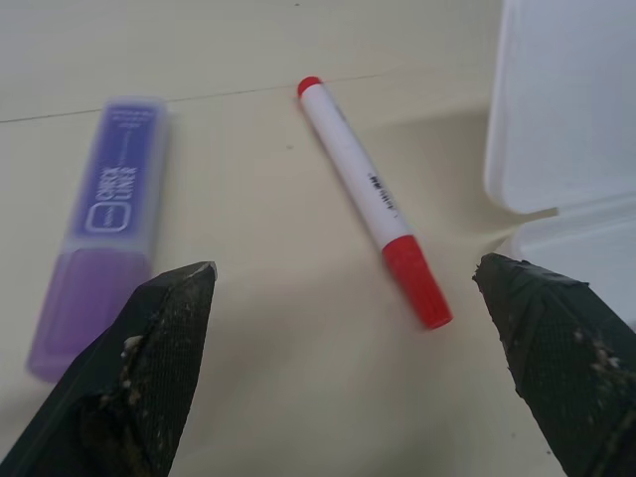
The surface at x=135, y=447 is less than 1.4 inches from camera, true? no
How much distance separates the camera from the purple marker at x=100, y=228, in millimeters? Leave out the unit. 128
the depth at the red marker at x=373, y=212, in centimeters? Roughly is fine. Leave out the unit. 15
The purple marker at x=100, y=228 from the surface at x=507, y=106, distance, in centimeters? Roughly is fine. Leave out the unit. 15
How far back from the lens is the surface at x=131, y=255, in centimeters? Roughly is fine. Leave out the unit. 12
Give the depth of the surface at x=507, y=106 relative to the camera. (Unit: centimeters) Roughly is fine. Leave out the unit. 14
